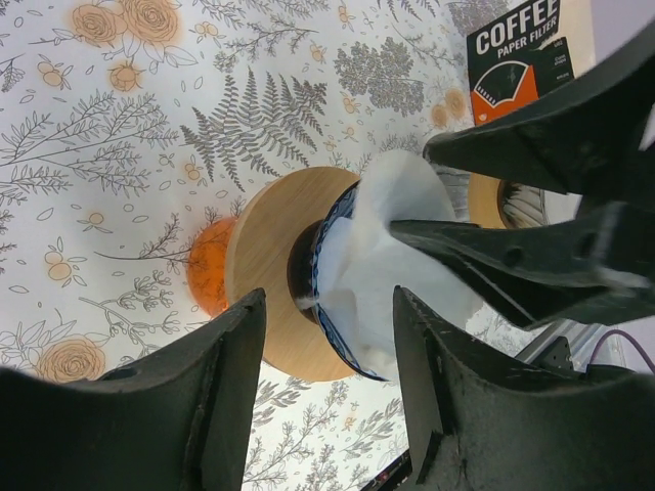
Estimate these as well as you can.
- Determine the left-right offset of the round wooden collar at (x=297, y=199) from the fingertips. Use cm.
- Left by 1.7 centimetres.
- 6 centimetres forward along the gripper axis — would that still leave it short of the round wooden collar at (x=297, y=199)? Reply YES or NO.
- YES.
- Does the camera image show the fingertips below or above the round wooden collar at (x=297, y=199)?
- Below.
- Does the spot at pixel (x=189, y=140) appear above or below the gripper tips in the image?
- Above.
